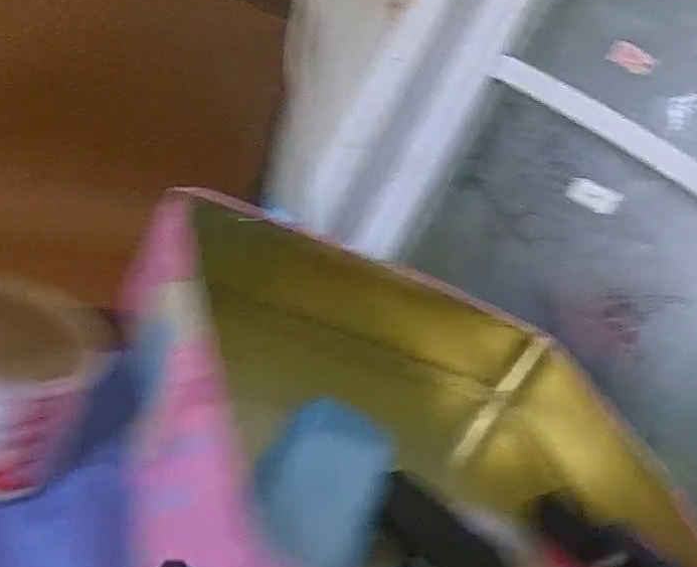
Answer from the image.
| depth to the tin at column 187, row 519 (mm) | 217 |
| closest to lens, pixel column 207, row 290 or the sponge at column 323, row 488 | sponge at column 323, row 488 |
| camera depth of pixel column 408, row 9 (mm) | 648 |
